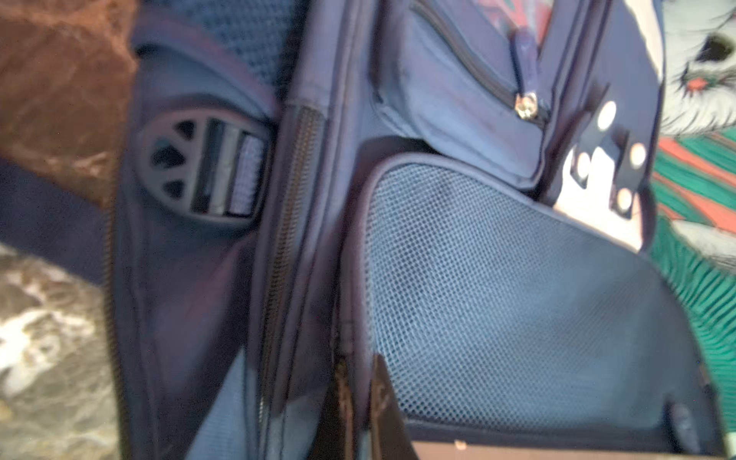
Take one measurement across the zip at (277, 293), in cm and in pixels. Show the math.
True size ≈ 9.3 cm
Edge pixels: (259, 393), (312, 109)
Size in the image = sqrt((312 - 259)^2 + (393 - 109)^2) = 289 px
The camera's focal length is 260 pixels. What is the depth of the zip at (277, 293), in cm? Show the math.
Depth = focal length * true size / size in the image = 260 * 9.3 / 289 = 8.4 cm
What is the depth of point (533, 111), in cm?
13.9
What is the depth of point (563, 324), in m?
0.149
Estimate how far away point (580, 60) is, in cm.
16.4
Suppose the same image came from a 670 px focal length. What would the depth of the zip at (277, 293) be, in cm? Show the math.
Depth = focal length * true size / size in the image = 670 * 9.3 / 289 = 21.6 cm
